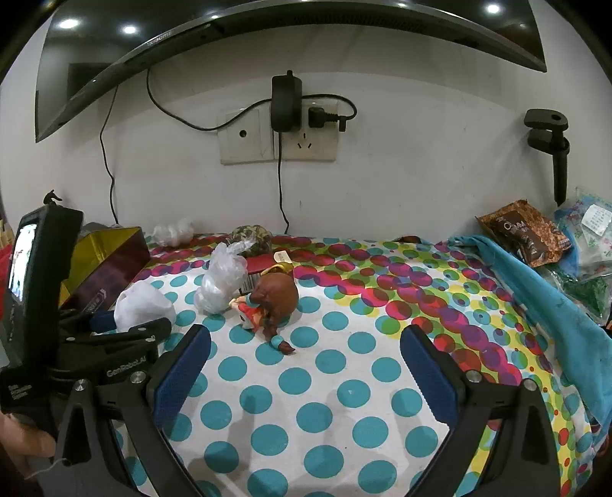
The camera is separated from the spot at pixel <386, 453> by 108mm.
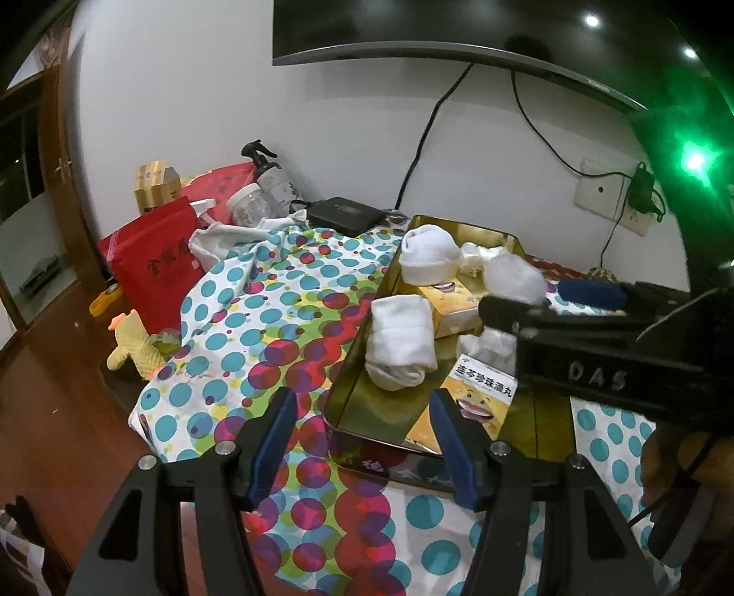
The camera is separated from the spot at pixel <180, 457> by 162mm.
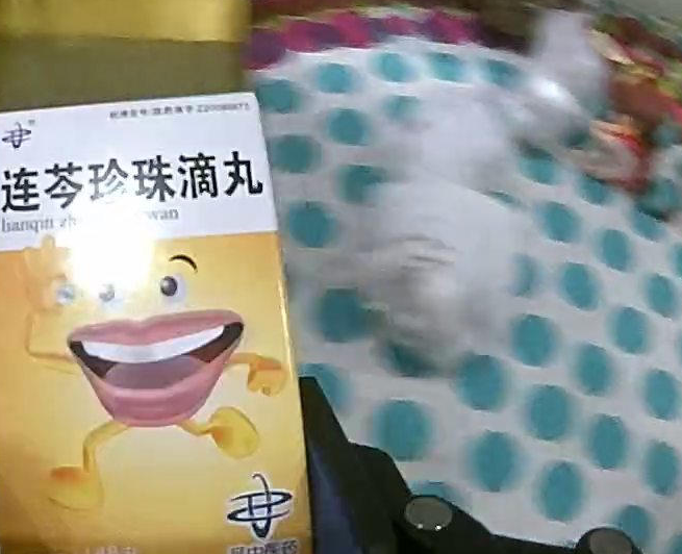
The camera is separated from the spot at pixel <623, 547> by 80mm.
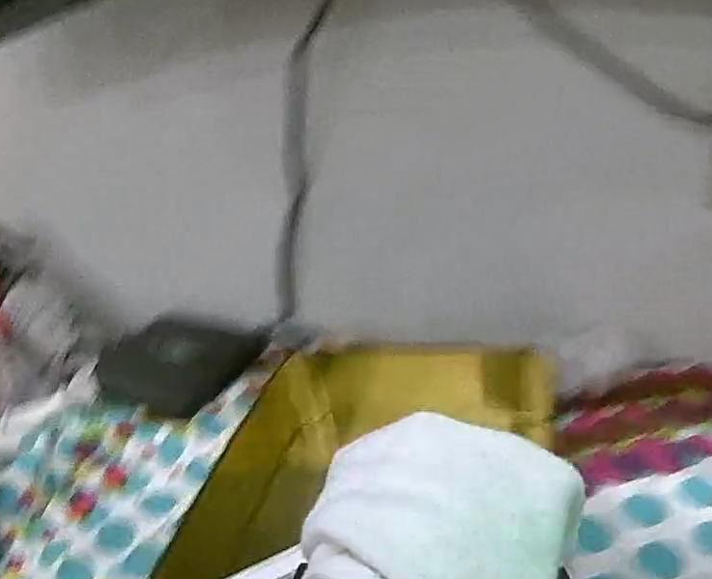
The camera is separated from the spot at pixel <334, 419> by 363mm.
